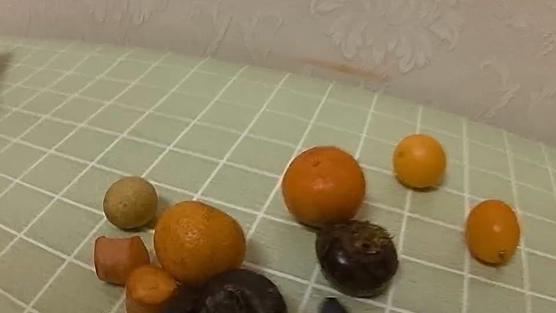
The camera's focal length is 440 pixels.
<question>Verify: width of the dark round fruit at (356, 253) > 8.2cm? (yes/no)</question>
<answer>No</answer>
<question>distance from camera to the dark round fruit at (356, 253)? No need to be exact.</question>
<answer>19cm</answer>
